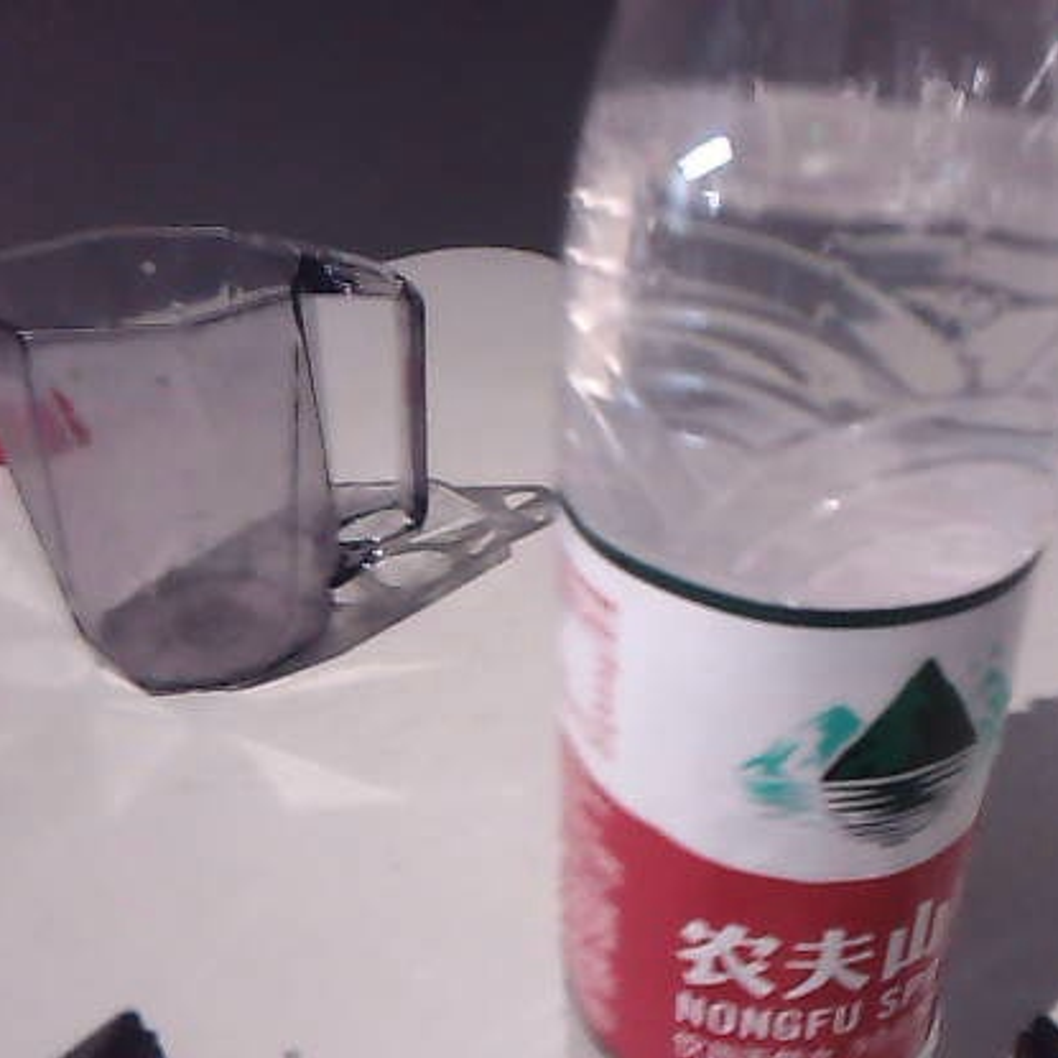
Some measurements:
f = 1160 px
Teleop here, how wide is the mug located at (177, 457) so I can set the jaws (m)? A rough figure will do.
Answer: 0.11 meters
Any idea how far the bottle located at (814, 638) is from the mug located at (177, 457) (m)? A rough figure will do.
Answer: 0.20 meters
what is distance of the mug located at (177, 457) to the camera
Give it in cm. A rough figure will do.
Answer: 27 centimeters
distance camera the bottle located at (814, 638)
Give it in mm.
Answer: 128 millimeters
